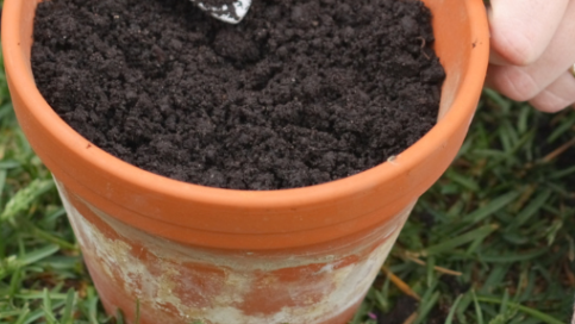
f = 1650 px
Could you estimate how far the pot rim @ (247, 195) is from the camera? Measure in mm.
Roughly 463 millimeters.

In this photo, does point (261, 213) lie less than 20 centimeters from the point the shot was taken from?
no

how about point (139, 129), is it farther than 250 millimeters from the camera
yes

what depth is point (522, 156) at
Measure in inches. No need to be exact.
I'd say 25 inches.

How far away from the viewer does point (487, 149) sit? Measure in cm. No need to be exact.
Close to 62 centimeters.

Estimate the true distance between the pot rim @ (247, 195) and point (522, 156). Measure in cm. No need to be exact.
~18 centimeters

